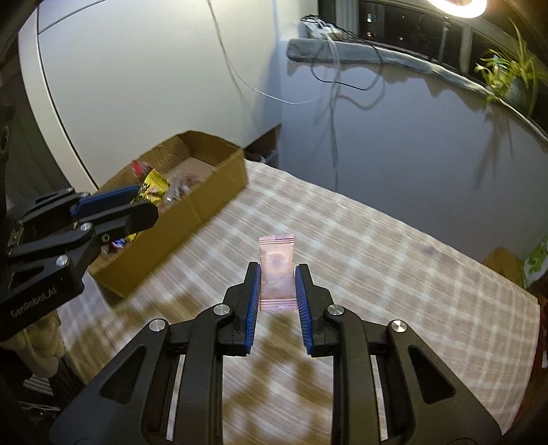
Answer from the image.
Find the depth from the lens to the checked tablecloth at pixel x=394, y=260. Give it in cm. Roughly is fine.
About 22 centimeters from the camera.

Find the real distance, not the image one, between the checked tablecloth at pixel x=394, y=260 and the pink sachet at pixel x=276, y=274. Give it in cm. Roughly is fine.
Around 17 centimeters.

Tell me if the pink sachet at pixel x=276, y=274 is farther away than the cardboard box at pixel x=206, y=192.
Nope.

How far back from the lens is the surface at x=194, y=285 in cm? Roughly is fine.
Depth: 22 centimeters.

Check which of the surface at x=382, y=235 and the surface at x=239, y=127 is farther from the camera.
It would be the surface at x=239, y=127.

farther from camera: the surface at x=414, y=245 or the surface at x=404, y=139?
Looks like the surface at x=404, y=139.

